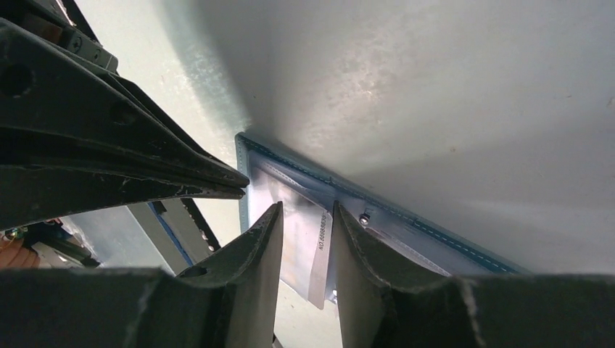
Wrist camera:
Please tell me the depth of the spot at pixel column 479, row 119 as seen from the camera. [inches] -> 4.0 inches
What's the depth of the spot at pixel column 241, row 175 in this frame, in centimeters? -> 15.9 centimeters
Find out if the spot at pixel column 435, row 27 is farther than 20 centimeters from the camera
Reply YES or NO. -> NO
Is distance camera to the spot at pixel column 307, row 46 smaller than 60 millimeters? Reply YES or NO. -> NO
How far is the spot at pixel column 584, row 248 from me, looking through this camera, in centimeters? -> 10.5 centimeters
